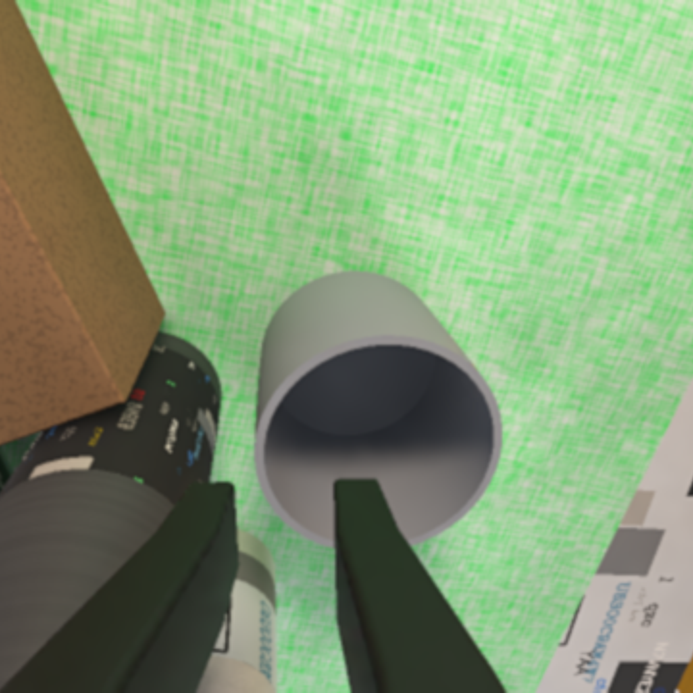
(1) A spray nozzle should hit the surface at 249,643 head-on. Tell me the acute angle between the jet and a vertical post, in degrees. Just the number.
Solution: 90
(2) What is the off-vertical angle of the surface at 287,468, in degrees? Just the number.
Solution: 1
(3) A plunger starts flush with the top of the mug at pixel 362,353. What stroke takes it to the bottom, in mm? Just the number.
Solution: 73
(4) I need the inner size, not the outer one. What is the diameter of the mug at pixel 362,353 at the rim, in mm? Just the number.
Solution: 75
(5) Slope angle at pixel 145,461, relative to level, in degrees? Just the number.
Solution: 90
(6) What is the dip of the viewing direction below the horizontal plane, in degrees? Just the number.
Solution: 67
